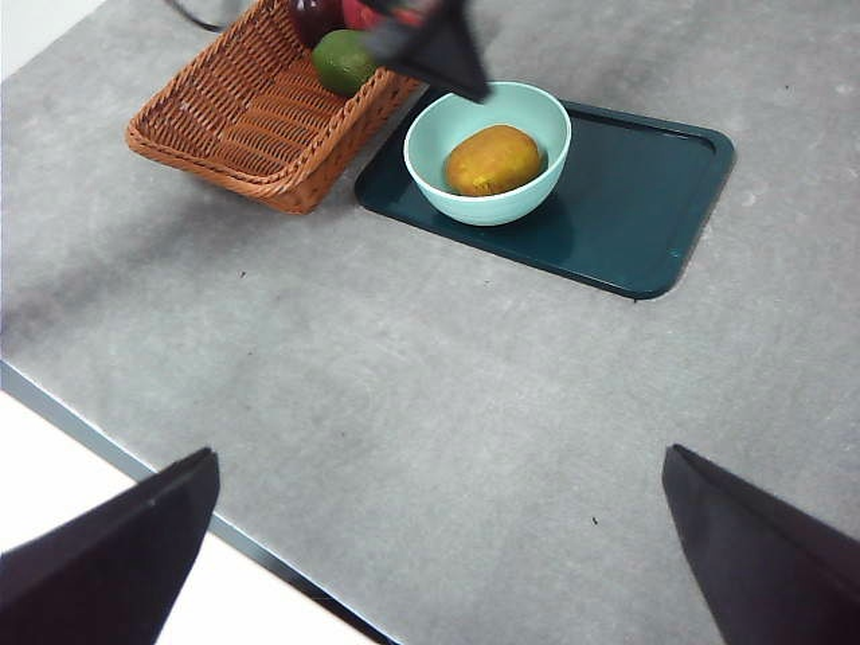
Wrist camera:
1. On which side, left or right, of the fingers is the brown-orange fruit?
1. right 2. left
1
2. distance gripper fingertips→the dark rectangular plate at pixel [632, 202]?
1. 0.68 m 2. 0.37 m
2
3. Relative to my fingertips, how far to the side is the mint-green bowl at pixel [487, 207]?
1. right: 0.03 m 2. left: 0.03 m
1
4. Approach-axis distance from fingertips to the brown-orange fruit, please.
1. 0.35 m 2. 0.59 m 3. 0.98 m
1
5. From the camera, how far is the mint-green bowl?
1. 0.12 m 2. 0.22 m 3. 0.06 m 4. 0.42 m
4
